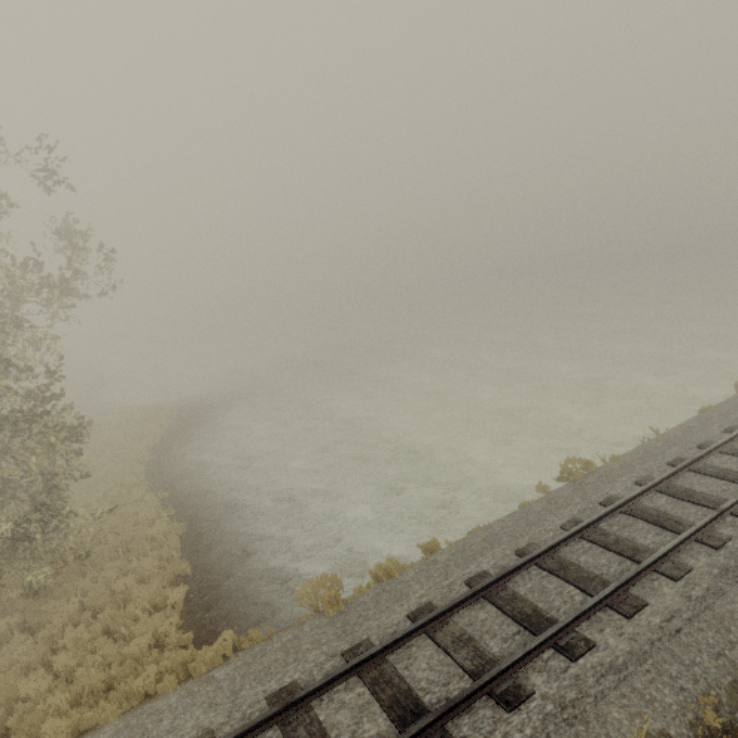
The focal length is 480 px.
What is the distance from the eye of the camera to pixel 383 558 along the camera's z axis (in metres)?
11.9

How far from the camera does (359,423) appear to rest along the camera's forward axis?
22.6 m

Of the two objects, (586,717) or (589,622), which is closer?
(586,717)

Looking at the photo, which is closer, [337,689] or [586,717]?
[586,717]

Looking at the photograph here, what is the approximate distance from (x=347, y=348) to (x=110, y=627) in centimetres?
3274

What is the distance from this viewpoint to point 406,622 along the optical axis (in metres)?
8.40

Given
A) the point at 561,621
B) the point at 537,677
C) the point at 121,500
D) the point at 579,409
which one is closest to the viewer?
the point at 537,677

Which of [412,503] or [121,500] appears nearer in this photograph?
[412,503]

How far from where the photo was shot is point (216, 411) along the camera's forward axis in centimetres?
2794

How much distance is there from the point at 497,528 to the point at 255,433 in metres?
14.8

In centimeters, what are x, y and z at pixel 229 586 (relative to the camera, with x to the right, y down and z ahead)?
(-347, 546, 1137)

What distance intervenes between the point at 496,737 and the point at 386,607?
326cm

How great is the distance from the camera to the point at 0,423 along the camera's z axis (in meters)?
10.8

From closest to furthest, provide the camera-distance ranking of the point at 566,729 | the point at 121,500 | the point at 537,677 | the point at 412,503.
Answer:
1. the point at 566,729
2. the point at 537,677
3. the point at 412,503
4. the point at 121,500

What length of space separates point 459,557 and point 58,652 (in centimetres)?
866

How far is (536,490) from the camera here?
1343cm

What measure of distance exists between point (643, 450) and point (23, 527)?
1661cm

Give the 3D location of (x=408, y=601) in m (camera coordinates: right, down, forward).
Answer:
(0.77, 4.59, 8.99)

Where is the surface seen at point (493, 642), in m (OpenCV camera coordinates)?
(2.09, 4.62, 7.69)

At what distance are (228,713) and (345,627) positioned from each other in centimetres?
248
